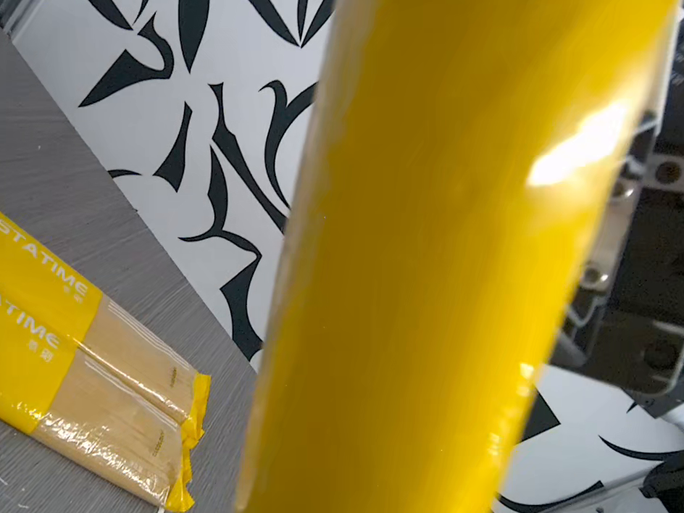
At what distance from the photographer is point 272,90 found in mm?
672

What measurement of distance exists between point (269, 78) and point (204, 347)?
1.139ft

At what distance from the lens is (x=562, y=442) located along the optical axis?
742mm

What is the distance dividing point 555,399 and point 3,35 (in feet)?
2.92

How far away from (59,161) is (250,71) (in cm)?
27.5

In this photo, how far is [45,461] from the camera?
329mm

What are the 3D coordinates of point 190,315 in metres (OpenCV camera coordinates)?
(-0.206, 0.075, 0.629)

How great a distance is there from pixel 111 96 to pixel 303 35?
0.961 feet

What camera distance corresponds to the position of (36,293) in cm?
38.0

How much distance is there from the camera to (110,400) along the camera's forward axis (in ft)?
1.27

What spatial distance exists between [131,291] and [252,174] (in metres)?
0.24

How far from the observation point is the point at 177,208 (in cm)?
72.2

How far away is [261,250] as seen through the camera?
2.376 ft

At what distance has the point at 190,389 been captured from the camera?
19.61 inches

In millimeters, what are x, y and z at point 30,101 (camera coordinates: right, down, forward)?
(-402, -190, 584)

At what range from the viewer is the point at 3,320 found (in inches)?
13.10

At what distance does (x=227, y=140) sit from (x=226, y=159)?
0.080 ft

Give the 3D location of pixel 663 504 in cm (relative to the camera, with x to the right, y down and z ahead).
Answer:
(24.1, 18.2, 41.2)
